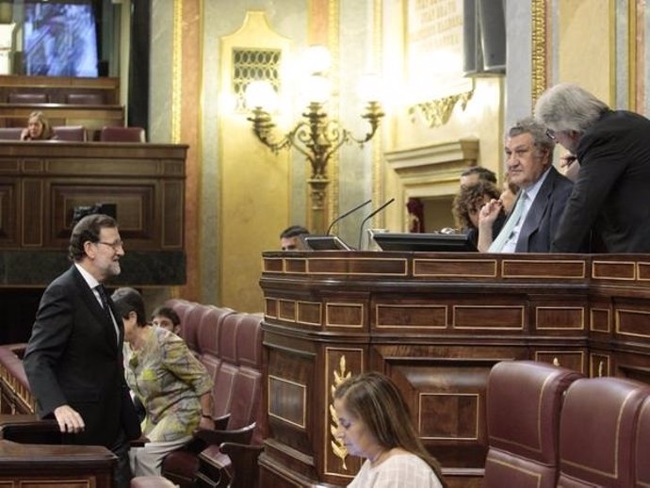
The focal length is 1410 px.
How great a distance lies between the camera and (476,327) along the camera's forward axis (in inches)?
177

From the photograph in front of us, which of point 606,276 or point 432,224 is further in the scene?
point 432,224

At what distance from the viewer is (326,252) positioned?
180 inches

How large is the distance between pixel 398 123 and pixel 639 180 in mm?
7133

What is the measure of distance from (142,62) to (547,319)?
8.29 m

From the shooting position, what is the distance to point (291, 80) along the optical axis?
1228 centimetres

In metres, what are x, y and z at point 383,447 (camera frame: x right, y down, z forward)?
(0.13, 0.45, 3.13)

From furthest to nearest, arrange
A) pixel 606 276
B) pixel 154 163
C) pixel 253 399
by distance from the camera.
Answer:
pixel 154 163 > pixel 253 399 > pixel 606 276

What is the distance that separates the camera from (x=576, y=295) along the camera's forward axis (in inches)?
177

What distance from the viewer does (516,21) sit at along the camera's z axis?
799 cm

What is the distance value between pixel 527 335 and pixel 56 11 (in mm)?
15532

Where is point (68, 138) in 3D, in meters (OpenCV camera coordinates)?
(-2.28, -0.94, 12.51)

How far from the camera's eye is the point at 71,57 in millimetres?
18734

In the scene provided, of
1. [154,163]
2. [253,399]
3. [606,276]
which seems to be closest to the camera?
[606,276]

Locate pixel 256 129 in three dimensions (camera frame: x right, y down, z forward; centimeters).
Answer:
(-58, -97, 1196)

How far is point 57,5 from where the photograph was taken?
62.5 feet

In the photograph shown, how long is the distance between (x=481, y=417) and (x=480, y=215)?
44.5 inches

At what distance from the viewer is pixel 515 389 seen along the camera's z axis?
3.46 metres

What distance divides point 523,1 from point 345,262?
150 inches

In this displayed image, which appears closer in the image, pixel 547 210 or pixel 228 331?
pixel 547 210

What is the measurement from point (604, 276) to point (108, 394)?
1.74m

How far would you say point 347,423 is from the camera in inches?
124

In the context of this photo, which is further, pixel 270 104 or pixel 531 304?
pixel 270 104
